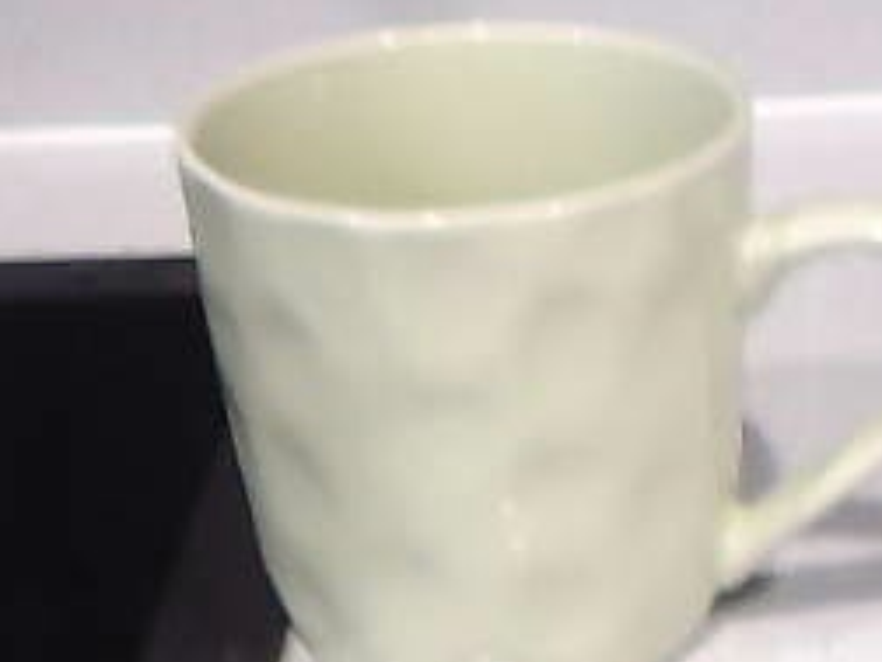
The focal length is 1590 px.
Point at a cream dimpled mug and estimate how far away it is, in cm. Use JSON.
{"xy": [481, 376], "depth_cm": 22.6}
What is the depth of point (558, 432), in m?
0.234
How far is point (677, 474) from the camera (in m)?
0.250
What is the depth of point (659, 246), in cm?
22.3
